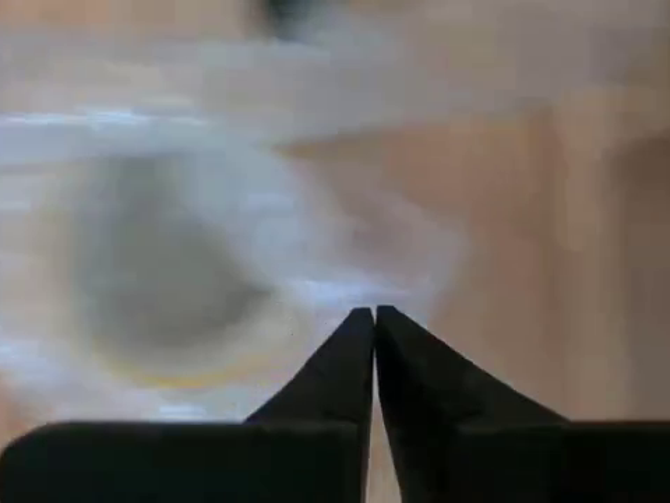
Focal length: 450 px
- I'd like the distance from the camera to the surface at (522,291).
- Roughly 11in.
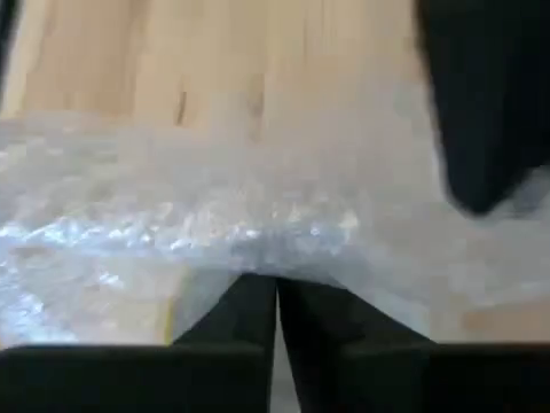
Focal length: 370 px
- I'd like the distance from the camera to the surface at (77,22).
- Roughly 10in.
